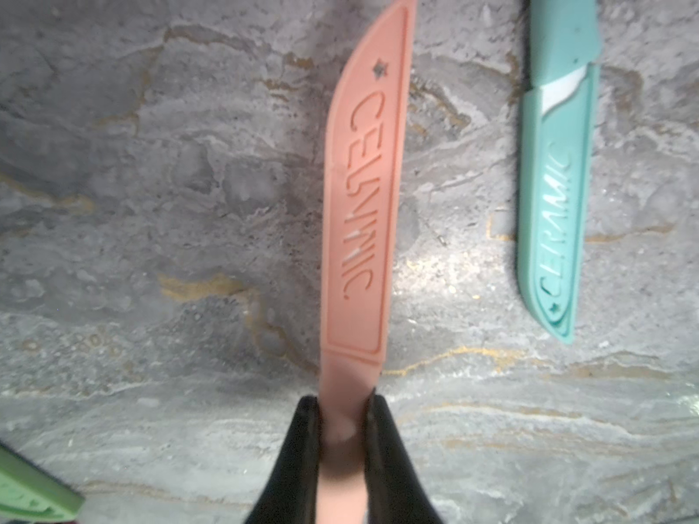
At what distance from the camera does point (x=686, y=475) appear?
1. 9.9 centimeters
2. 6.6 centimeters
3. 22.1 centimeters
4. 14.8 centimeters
4
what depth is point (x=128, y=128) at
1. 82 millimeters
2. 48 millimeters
1
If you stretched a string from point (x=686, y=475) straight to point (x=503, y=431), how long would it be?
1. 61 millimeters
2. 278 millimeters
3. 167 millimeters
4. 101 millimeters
4
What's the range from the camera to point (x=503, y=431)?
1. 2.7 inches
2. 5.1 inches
2
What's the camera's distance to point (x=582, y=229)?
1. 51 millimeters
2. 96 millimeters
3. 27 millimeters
2
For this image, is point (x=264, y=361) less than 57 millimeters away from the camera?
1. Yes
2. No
2
